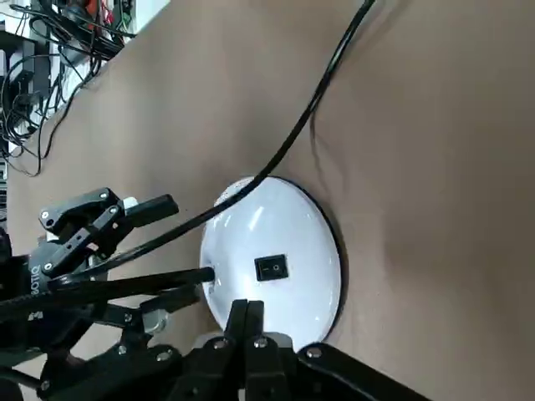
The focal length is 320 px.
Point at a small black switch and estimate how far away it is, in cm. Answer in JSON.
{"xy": [272, 267], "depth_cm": 22.8}
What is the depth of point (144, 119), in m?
0.39
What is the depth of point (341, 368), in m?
0.10
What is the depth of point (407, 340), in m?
0.18
